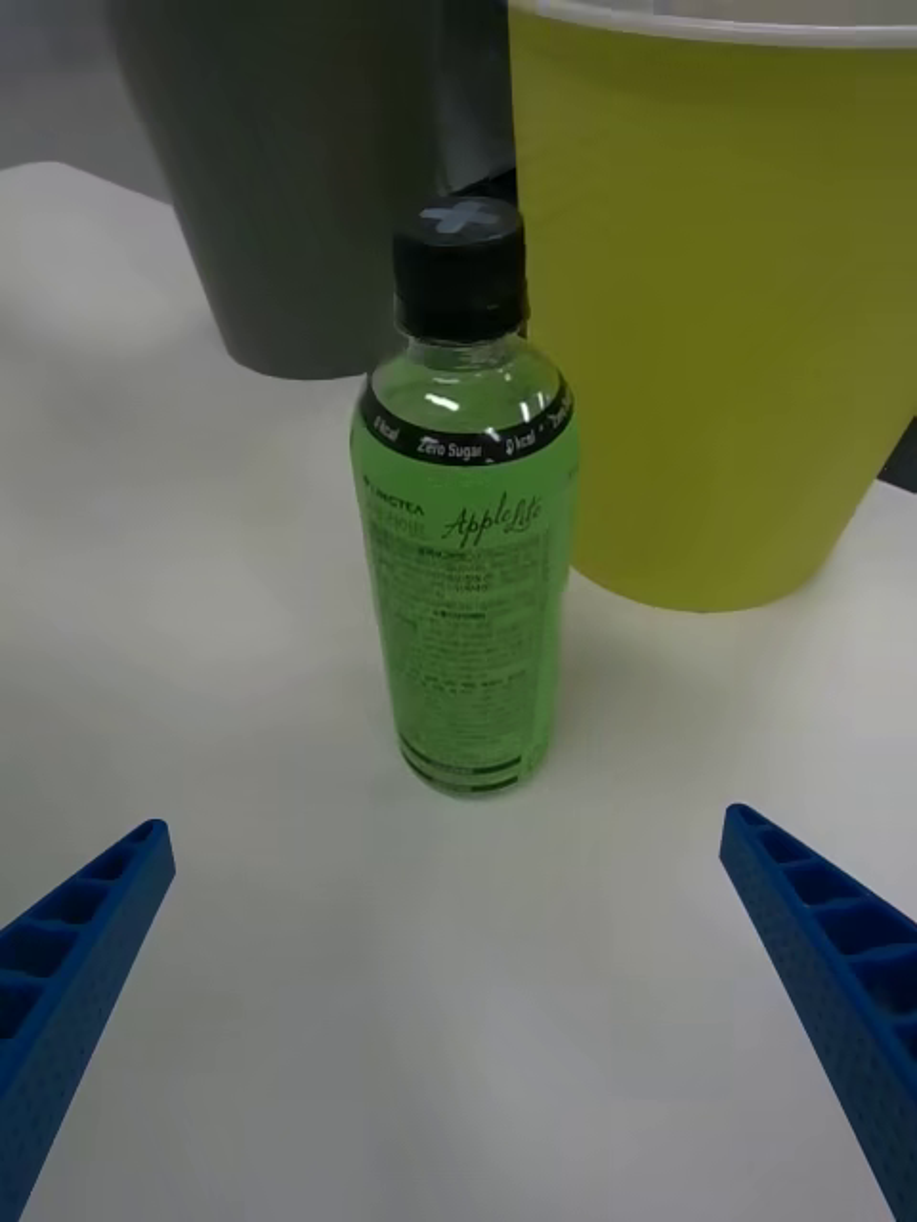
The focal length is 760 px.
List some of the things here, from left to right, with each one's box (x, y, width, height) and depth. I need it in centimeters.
green plastic bottle: [352, 199, 227, 597], 17.8 cm
yellow bucket: [510, 0, 407, 611], 21.5 cm

